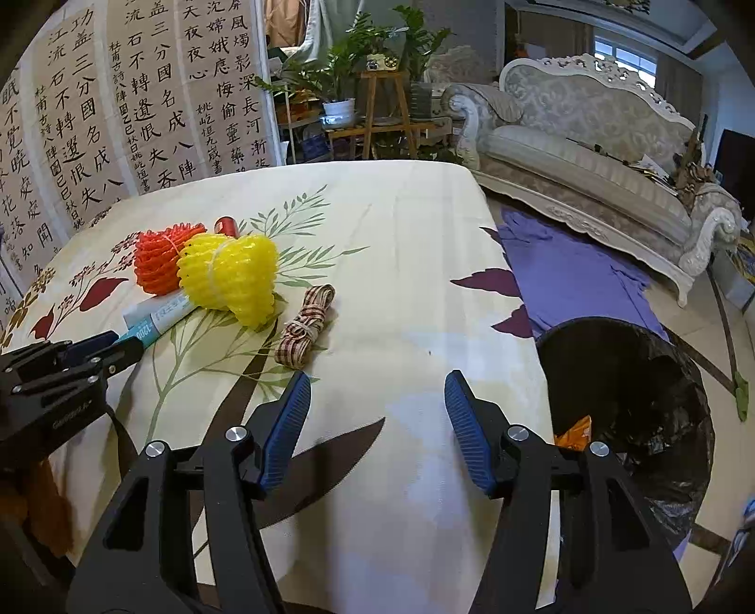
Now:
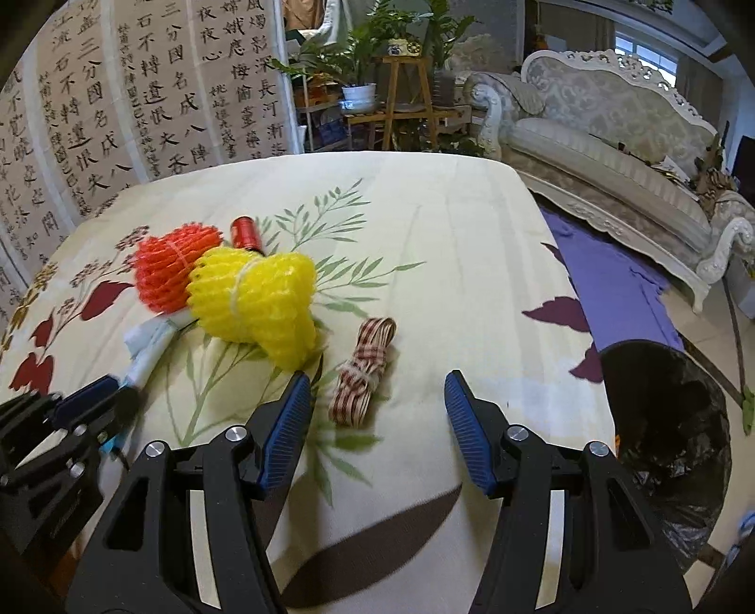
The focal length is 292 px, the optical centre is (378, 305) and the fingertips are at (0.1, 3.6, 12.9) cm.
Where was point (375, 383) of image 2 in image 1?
[314, 334]
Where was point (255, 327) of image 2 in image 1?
[225, 291]
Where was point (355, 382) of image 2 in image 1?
[296, 331]
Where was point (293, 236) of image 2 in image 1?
[263, 233]
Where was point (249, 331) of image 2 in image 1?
[221, 296]
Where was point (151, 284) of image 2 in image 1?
[148, 268]
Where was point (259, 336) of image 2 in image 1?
[228, 298]
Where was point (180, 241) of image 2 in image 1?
[173, 235]
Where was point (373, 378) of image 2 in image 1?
[312, 329]
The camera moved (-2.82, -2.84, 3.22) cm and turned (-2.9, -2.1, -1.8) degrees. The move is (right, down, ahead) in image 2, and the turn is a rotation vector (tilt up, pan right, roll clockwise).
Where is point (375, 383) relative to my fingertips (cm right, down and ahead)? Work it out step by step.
In image 1: (314, 334)
Lens distortion: small
With the camera's turn undone = (314, 334) rotated by (2.9, 2.1, 1.8) degrees = (325, 317)
Parallax in y = 317 - 383 = -66 px
Pixels from centre = 317 - 305 = 12 px
Depth = (focal length * move down - pixels from centre * move ahead) / parallax = (292 * (-2.84) - 12 * 3.22) / (-66) = (-829.28 - 38.64) / (-66) = -867.92 / (-66) = 13.2 cm
Right of the camera = (x - centre x) * depth / focal length = (375 - 378) * 13.2 / 292 = -0.1 cm
Down from the camera = (y - centre y) * depth / focal length = (383 - 305) * 13.2 / 292 = 3.5 cm
Offset = (right, down, depth) - fingertips = (-0.1, 3.5, 13.2) - (0.1, 3.6, 12.9) = (-0.2, -0.1, 0.3) cm
If I closed now, would that point be between the fingertips? yes
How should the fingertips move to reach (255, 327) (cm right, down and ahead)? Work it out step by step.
In image 1: (225, 291)
Lens distortion: noticeable, but triangulation still works here
With the camera's turn undone = (225, 291) rotated by (2.9, 2.1, 1.8) degrees = (239, 272)
Parallax in y = 272 - 327 = -55 px
Pixels from centre = 272 - 305 = -33 px
Depth = (focal length * move down - pixels from centre * move ahead) / parallax = (292 * (-2.84) - (-33) * 3.22) / (-55) = (-829.28 - (-106.26)) / (-55) = -723.02 / (-55) = 13.1 cm
Right of the camera ≈ -5.9 cm
Down from the camera ≈ 1.1 cm
Offset = (right, down, depth) - fingertips = (-5.9, 1.1, 13.1) - (0.1, 3.6, 12.9) = (-6.0, -2.5, 0.2) cm
If I closed now, would that point be between the fingertips? no
